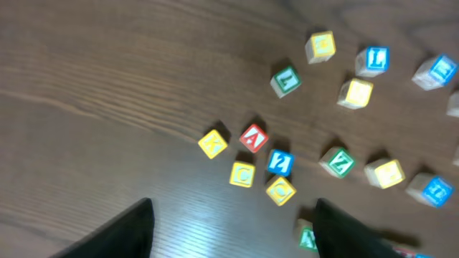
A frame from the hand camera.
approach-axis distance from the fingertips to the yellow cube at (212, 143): 0.210 metres
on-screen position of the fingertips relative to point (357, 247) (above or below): above
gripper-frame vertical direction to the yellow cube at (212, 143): down
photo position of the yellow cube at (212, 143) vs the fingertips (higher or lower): higher
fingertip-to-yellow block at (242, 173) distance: 0.227 metres
